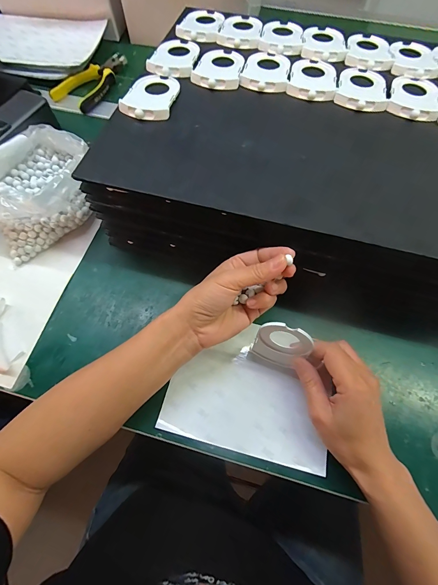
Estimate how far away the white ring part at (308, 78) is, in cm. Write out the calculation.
Edge pixels: (287, 83), (336, 83)
Physical size parallel to the image plane ≈ 6.0 cm
Size in pixels = 336 - 287 = 49 px
Focal length ≈ 300 px
Depth = focal length · physical size / size in pixels = 300 · 6.0 / 49 = 36.7 cm
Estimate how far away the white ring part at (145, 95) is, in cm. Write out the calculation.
Edge pixels: (119, 99), (176, 99)
Physical size parallel to the image plane ≈ 6.6 cm
Size in pixels = 176 - 119 = 57 px
Depth = focal length · physical size / size in pixels = 300 · 6.6 / 57 = 34.7 cm
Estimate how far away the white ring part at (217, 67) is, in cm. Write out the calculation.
Edge pixels: (192, 70), (242, 70)
Physical size parallel to the image plane ≈ 6.2 cm
Size in pixels = 242 - 192 = 50 px
Depth = focal length · physical size / size in pixels = 300 · 6.2 / 50 = 37.2 cm
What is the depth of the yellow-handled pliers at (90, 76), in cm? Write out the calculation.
Edge pixels: (55, 102), (122, 54)
Physical size parallel to the image plane ≈ 15.1 cm
Size in pixels = √((122 - 55)² + (102 - 54)²) = 82 px
Depth = focal length · physical size / size in pixels = 300 · 15.1 / 82 = 55.2 cm
